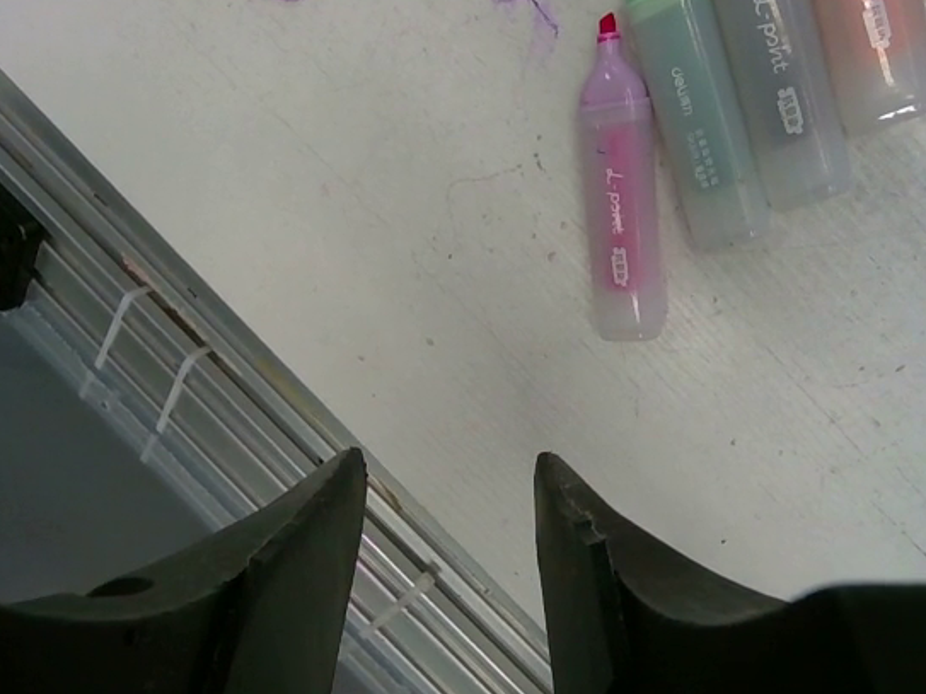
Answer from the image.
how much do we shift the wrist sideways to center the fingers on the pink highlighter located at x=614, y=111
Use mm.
Probably 48 mm right.
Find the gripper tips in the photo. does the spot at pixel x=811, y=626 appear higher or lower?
In the photo, the spot at pixel x=811, y=626 appears lower than the gripper tips.
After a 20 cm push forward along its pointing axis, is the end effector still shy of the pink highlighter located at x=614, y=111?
No
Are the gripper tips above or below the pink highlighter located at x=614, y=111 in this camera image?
In the camera image, the gripper tips are below the pink highlighter located at x=614, y=111.
